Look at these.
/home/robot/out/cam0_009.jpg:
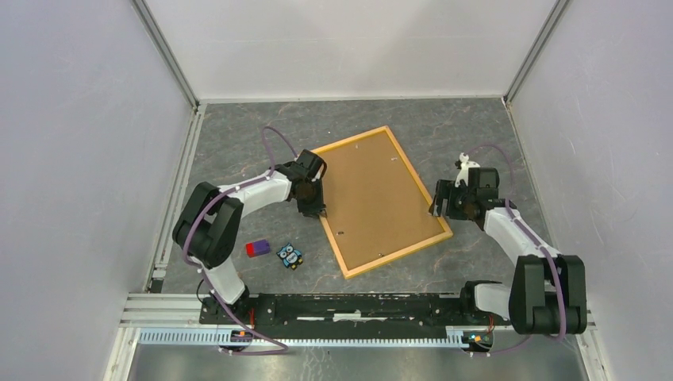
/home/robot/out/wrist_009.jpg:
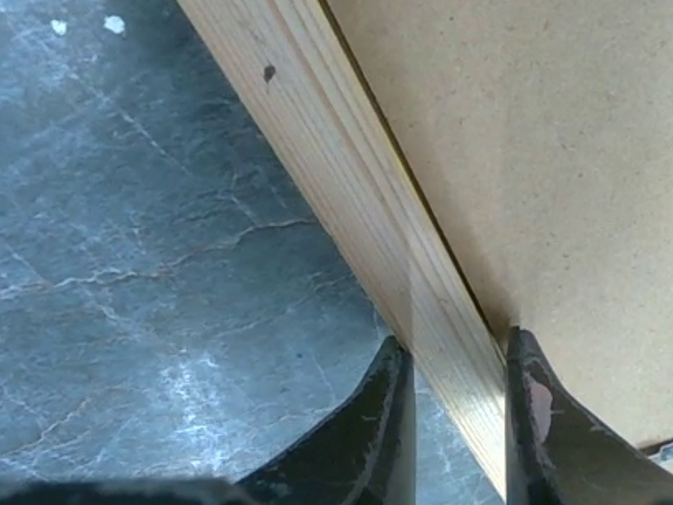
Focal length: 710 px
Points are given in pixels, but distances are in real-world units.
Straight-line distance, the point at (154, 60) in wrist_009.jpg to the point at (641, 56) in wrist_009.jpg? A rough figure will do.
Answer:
approx. 8 centimetres
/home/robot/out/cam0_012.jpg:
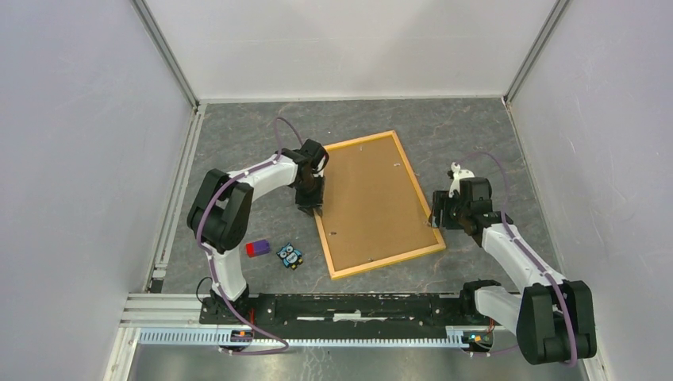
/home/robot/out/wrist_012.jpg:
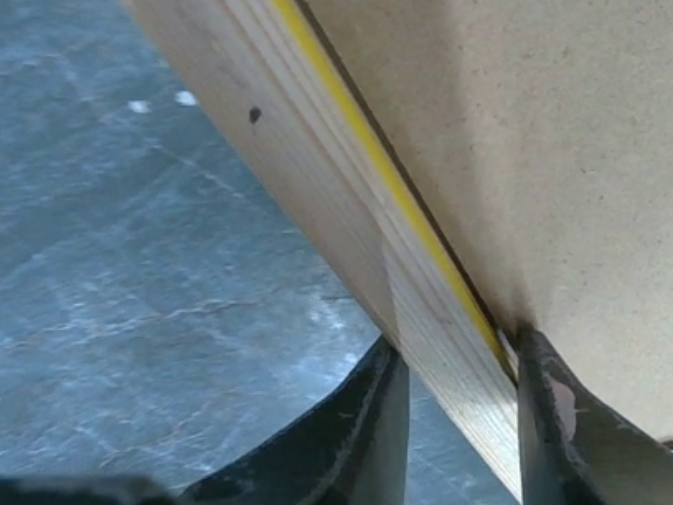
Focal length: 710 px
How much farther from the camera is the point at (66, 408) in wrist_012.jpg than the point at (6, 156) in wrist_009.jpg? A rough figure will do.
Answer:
4 centimetres
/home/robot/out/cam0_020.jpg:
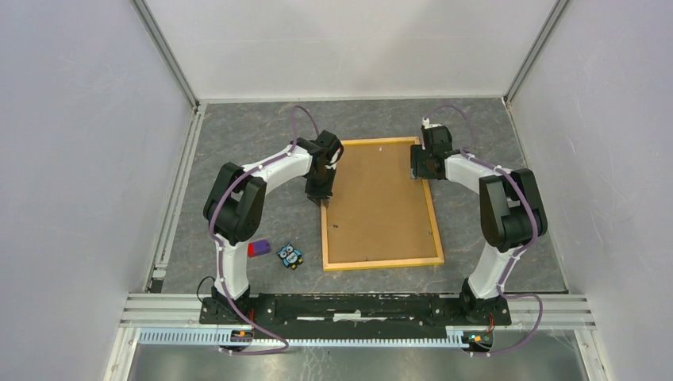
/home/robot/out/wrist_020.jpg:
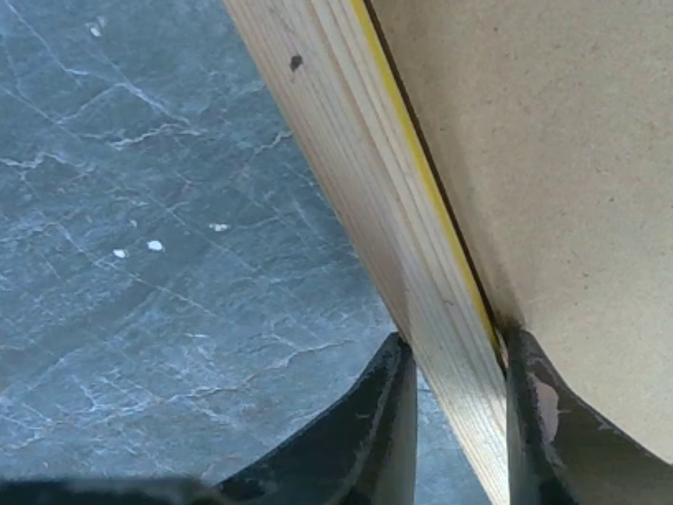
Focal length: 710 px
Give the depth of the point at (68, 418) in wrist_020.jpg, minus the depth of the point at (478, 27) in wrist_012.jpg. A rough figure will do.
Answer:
8 centimetres
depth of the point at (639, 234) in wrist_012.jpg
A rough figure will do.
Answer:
approx. 14 centimetres
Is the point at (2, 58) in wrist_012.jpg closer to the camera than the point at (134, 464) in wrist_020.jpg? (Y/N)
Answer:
Y
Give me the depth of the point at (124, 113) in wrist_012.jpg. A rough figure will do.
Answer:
approx. 12 centimetres
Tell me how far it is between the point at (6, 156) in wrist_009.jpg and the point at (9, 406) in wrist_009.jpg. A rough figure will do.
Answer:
approx. 6 centimetres
